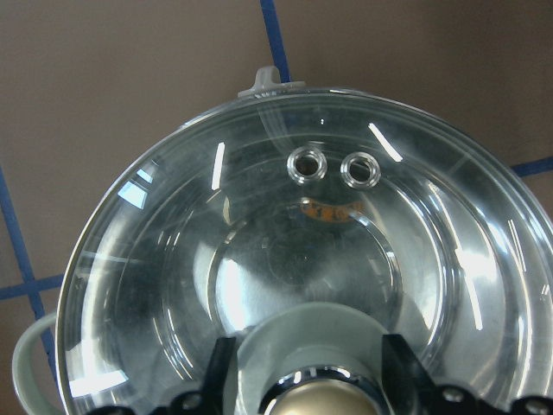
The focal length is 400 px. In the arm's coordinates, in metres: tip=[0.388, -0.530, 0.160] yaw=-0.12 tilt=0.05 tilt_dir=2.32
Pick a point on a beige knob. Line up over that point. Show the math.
Beige knob: pixel (327, 397)
Spot straight below the gripper: (308, 355)
Offset right in the picture ≈ 0.005 m
Offset up in the picture ≈ -0.002 m
Picture right, in the arm's axes = (cos(yaw), sin(yaw)) = (cos(-0.12), sin(-0.12)) = (0.993, -0.120)
Picture up, in the arm's axes = (-sin(yaw), cos(yaw)) = (0.120, 0.993)
Move = offset right * picture right + offset up * picture up = 0.005 * (0.993, -0.120) + (-0.002) * (0.120, 0.993) = (0.005, -0.003) m
Target = tip + move = (0.388, -0.530) + (0.005, -0.003) = (0.393, -0.533) m
Length of the move = sqrt(0.005^2 + (-0.003)^2) = 0.006 m
Lined up to begin with (within 0.02 m)? 0.006 < 0.02, so yes
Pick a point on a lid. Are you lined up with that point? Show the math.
Lid: pixel (282, 201)
Spot straight below the gripper: (308, 355)
Offset right in the picture ≈ -0.013 m
Offset up in the picture ≈ 0.056 m
Picture right, in the arm's axes = (cos(yaw), sin(yaw)) = (cos(-0.12), sin(-0.12)) = (0.993, -0.120)
Picture up, in the arm's axes = (-sin(yaw), cos(yaw)) = (0.120, 0.993)
Move = offset right * picture right + offset up * picture up = -0.013 * (0.993, -0.120) + 0.056 * (0.120, 0.993) = (-0.006, 0.057) m
Target = tip + move = (0.388, -0.530) + (-0.006, 0.057) = (0.382, -0.473) m
Length of the move = sqrt((-0.006)^2 + 0.057^2) = 0.057 m
Lined up (within 0.02 m)? 0.057 >= 0.02, so no
